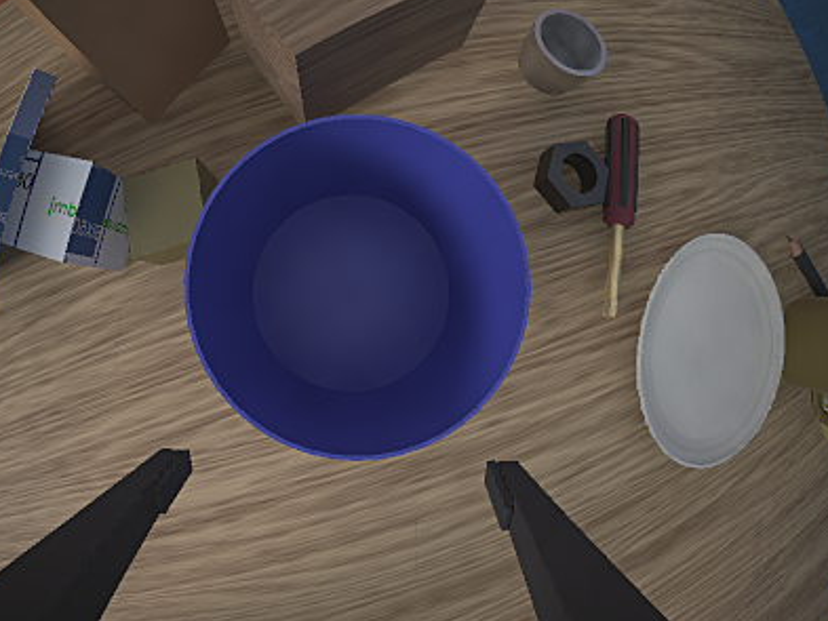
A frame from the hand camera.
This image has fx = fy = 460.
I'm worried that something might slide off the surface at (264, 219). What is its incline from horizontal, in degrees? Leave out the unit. 85
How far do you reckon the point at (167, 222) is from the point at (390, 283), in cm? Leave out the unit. 11.9
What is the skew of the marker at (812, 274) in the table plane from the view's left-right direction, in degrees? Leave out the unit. 36
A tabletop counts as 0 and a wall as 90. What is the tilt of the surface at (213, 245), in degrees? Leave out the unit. 88
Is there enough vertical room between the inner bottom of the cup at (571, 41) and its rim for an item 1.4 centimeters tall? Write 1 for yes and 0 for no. 1
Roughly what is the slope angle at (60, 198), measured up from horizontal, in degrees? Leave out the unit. 0
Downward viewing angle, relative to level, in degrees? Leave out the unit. 80
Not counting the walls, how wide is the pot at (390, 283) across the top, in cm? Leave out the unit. 11.7
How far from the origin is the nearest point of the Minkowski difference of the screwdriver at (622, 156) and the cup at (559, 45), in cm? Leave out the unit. 2.8
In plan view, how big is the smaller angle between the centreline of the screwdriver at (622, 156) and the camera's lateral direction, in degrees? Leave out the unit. 81
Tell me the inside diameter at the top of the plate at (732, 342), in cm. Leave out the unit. 16.5
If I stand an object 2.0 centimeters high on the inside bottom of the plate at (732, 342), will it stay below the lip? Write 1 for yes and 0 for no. 0
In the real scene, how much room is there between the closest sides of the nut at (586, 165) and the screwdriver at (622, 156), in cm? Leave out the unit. 0.4
